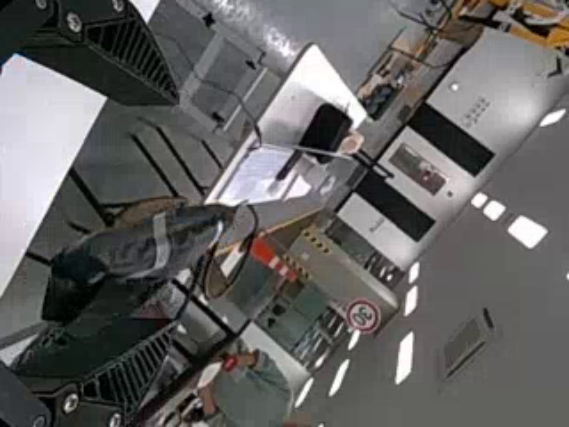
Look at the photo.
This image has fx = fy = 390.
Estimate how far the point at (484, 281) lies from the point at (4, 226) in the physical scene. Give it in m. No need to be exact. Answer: 5.23 metres
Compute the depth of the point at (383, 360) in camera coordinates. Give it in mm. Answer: 6172 millimetres
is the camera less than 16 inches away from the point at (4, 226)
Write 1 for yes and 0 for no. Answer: 0
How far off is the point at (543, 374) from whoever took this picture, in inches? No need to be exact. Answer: 100 inches
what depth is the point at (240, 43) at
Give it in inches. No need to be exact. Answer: 48 inches
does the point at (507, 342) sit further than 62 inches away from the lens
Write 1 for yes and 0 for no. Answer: 1
